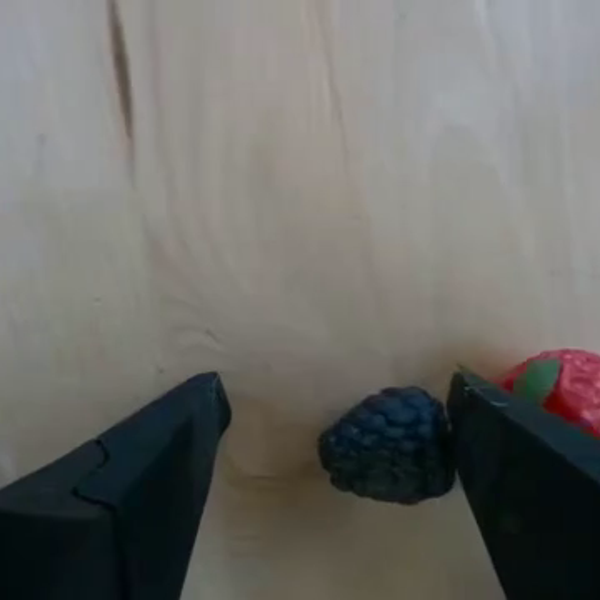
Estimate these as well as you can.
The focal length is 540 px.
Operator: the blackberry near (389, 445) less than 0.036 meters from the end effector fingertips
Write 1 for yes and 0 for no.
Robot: 1
